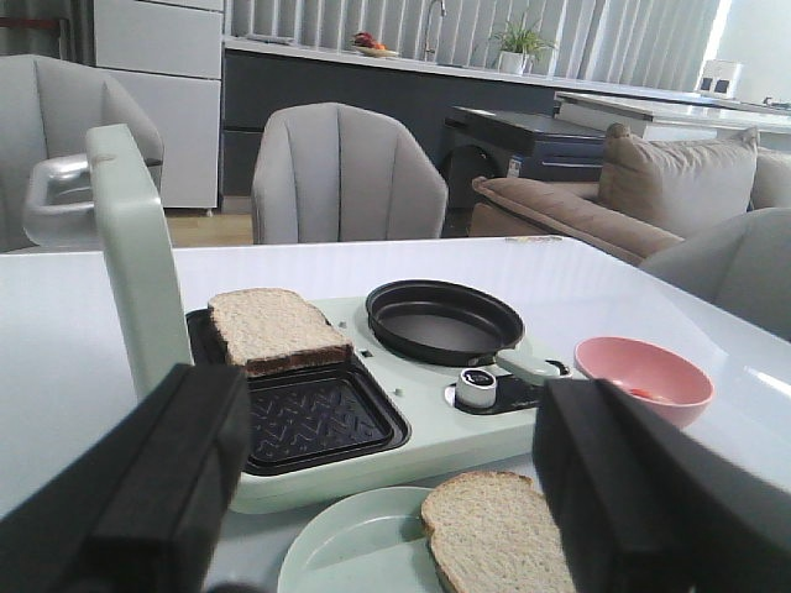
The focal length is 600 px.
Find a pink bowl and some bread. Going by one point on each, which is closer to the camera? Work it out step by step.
Pink bowl: pixel (655, 376), depth ≈ 66.2 cm
Bread: pixel (273, 332), depth ≈ 54.3 cm
Comparison: 54.3 < 66.2
Closer: bread
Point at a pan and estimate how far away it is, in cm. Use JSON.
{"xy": [435, 321], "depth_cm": 66.0}
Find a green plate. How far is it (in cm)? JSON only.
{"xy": [363, 544], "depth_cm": 42.6}
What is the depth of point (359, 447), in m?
0.442
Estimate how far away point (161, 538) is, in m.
0.069
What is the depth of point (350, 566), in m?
0.408
